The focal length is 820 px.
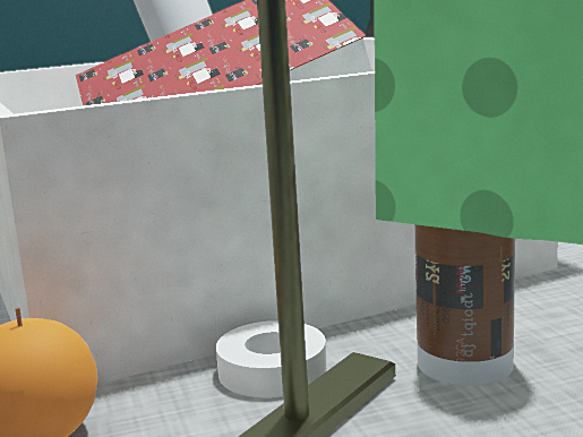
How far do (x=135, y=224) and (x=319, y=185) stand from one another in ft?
0.413

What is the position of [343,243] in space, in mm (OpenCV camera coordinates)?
(35, 17, 560)

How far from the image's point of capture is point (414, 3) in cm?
32.3

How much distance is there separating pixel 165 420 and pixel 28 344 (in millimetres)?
91

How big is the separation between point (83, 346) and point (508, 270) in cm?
24.0

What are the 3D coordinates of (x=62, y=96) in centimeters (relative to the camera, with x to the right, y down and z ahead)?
(-20.8, -11.1, 73.9)

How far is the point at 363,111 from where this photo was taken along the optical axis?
0.543m

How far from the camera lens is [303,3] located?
65.0cm

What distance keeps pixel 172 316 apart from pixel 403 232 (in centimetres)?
17.4

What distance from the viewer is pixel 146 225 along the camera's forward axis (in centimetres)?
49.5

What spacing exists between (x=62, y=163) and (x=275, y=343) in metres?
0.173

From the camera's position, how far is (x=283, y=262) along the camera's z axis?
40.4 cm

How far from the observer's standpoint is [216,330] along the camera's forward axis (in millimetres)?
532

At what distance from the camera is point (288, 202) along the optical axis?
39.5cm

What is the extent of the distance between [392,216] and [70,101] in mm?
475

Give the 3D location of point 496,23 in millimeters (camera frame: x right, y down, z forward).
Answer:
(76, -73, 305)

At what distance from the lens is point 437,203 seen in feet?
1.104

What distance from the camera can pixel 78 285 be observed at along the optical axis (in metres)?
0.485
